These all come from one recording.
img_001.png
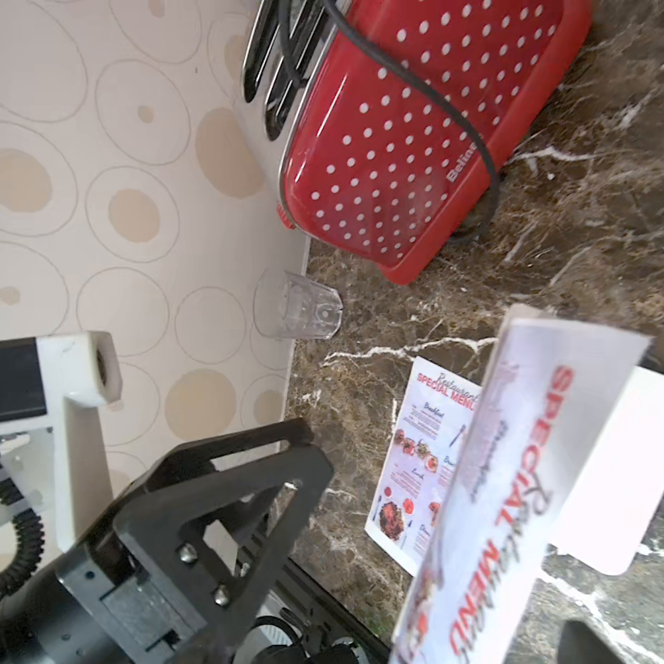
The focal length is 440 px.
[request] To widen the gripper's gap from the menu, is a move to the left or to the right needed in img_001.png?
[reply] left
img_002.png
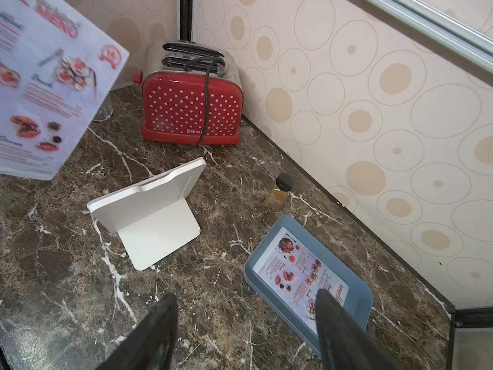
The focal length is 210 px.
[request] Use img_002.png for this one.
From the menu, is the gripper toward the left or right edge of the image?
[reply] right
